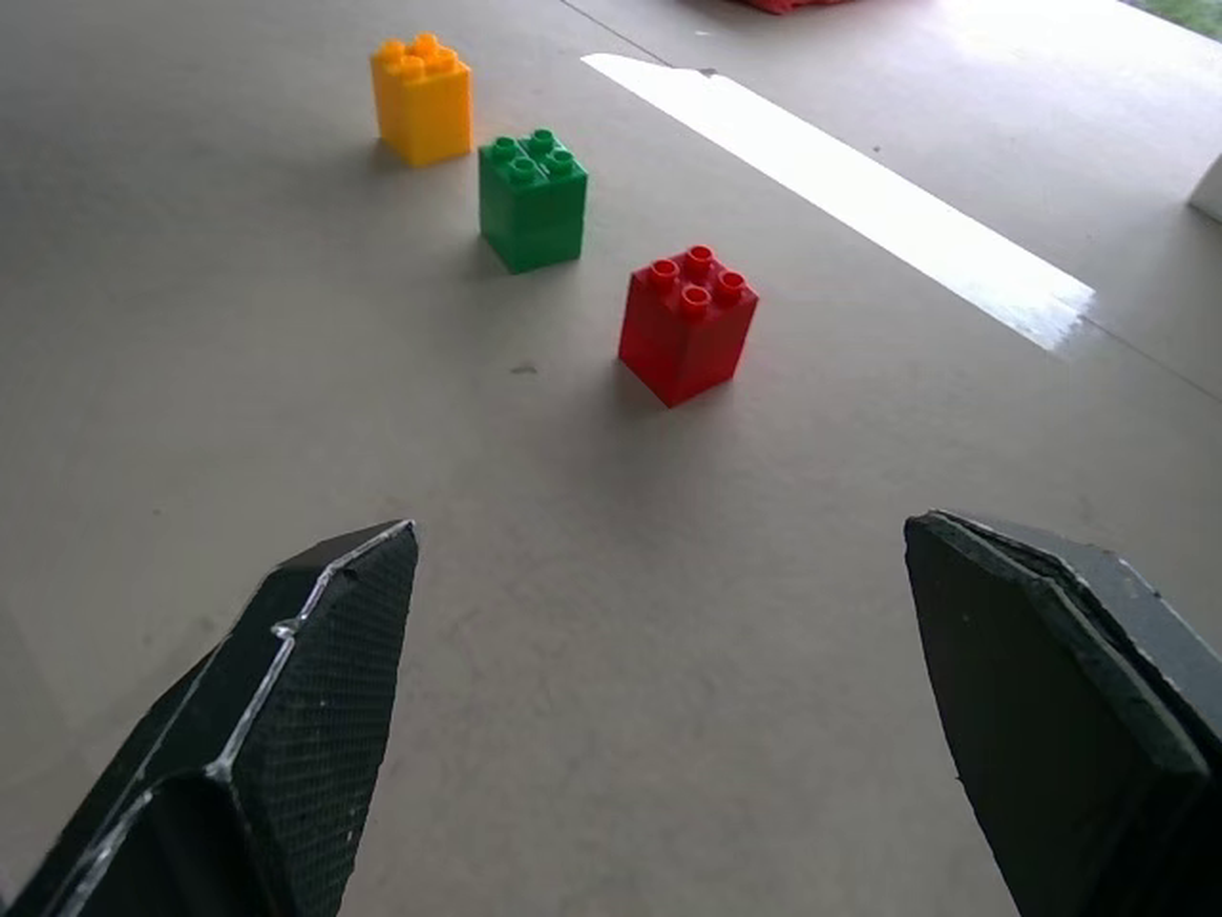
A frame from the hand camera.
[INFO] breadth of the red cube at (690, 310): 46 millimetres.
